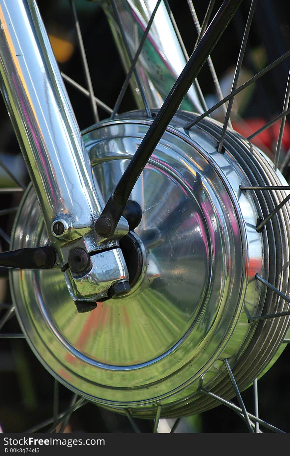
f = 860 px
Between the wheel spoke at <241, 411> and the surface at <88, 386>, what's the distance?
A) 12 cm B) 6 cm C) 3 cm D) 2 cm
A
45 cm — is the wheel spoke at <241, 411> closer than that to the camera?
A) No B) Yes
A
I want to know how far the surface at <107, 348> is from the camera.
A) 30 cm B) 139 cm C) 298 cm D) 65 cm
D
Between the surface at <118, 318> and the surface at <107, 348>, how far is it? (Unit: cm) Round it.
3 cm
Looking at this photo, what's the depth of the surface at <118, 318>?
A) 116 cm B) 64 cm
B
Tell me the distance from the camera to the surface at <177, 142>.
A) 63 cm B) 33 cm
A
